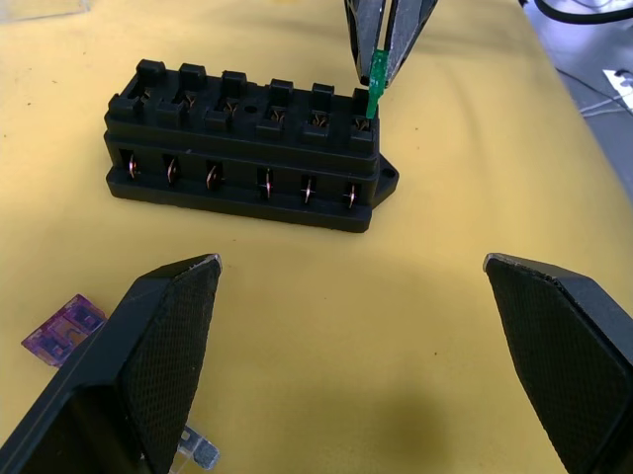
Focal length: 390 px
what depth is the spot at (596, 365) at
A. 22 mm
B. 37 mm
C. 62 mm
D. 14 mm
C. 62 mm
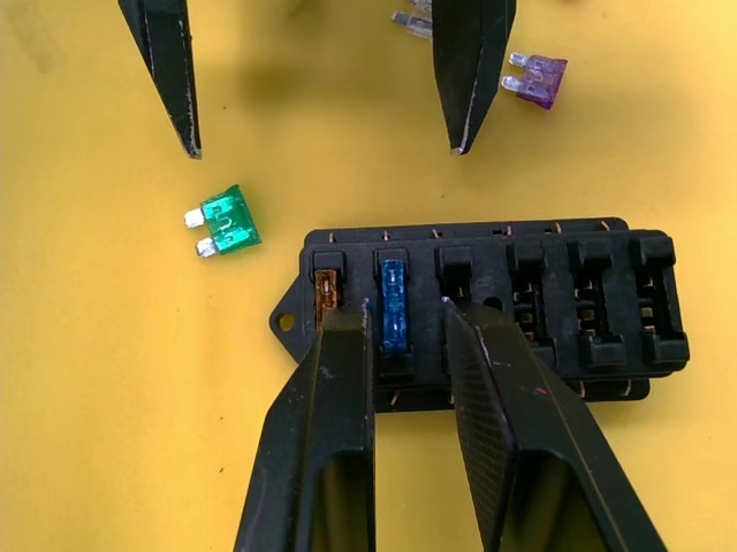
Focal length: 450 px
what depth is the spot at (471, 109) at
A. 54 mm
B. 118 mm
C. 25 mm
B. 118 mm
